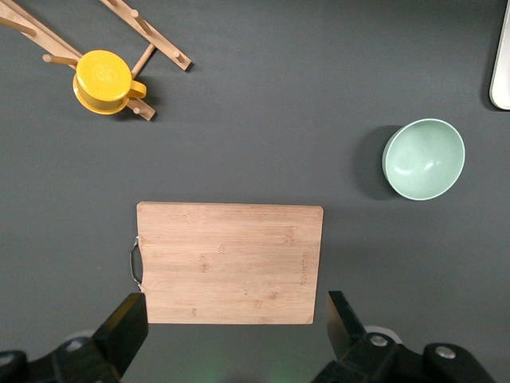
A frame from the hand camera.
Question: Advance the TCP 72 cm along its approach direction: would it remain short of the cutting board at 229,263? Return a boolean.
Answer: False

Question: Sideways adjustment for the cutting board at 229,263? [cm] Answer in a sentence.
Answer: In the left-right direction, the cutting board at 229,263 is displaced from the claw by 4.1 cm to the left.

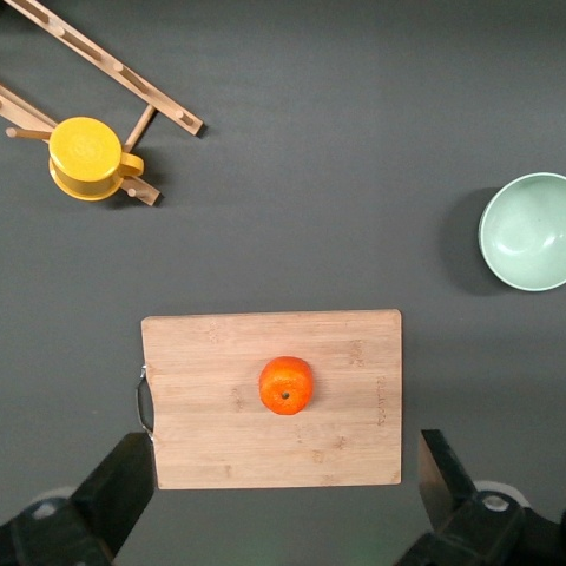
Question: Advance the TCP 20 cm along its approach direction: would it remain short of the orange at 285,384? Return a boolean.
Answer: True

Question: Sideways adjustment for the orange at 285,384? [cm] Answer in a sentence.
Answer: In the left-right direction, the orange at 285,384 is displaced from the claw by 2.5 cm to the left.

